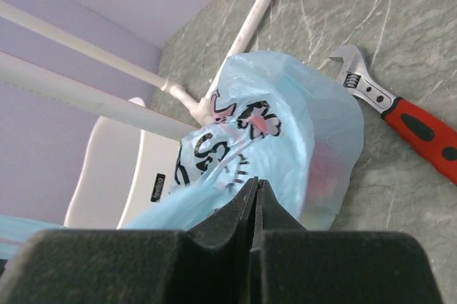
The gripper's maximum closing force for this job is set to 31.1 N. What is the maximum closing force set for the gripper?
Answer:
31.1 N
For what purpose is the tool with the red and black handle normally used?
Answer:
Turning nuts and bolts
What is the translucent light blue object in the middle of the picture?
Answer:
A plastic bag
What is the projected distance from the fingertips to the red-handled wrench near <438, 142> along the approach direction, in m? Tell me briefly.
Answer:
Still 0.086 meters.
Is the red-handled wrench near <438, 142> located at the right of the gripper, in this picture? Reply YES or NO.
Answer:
YES
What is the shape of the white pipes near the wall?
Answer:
Long and cylindrical
